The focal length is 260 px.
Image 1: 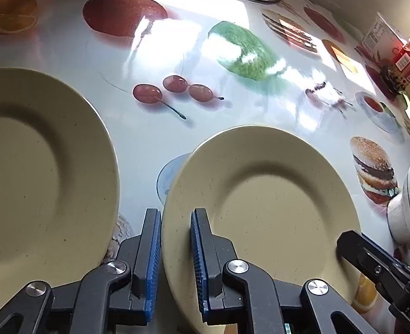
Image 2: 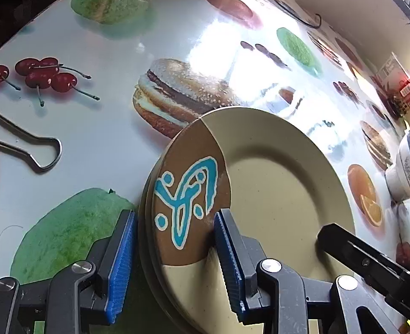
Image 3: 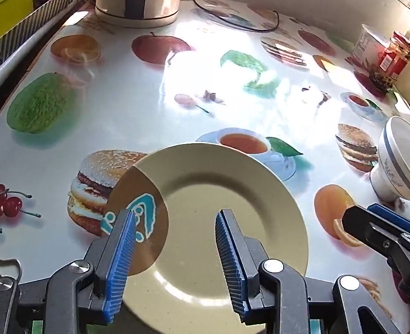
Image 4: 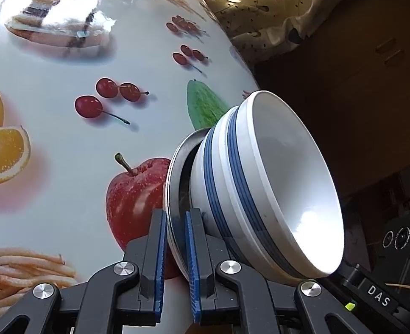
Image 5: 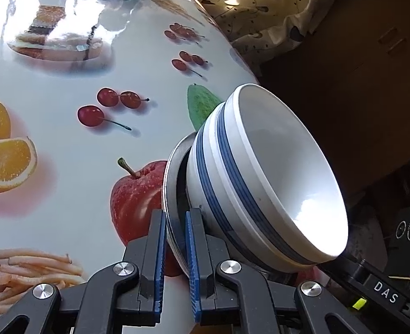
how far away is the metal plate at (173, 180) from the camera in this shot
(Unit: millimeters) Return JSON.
{"result_mm": 130}
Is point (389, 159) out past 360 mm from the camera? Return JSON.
{"result": true}
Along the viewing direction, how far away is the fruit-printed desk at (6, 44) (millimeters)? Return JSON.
{"result_mm": 139}
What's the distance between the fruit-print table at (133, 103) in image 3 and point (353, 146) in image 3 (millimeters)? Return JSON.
{"result_mm": 292}
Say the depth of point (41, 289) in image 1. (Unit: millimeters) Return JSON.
{"result_mm": 62}
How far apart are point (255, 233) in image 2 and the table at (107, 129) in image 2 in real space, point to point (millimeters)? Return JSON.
{"result_mm": 109}
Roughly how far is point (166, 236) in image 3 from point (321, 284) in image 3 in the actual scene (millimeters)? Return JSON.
{"result_mm": 118}
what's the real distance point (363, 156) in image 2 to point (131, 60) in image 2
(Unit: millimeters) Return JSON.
{"result_mm": 295}
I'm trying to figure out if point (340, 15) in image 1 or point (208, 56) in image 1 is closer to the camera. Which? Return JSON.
{"result": "point (208, 56) in image 1"}
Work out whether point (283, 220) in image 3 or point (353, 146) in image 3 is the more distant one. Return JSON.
{"result": "point (353, 146) in image 3"}
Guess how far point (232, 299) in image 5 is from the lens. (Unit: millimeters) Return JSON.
{"result_mm": 73}
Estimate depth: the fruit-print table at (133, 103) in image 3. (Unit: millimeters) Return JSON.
{"result_mm": 261}
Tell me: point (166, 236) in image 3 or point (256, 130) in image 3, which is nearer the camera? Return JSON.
{"result": "point (166, 236) in image 3"}
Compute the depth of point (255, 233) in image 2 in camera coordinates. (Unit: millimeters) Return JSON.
{"result_mm": 148}
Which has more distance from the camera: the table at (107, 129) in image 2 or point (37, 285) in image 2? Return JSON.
{"result": "table at (107, 129) in image 2"}
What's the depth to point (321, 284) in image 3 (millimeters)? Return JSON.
{"result_mm": 73}
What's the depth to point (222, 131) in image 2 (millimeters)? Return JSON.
{"result_mm": 150}
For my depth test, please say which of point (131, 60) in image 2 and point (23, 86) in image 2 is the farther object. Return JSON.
{"result": "point (131, 60) in image 2"}
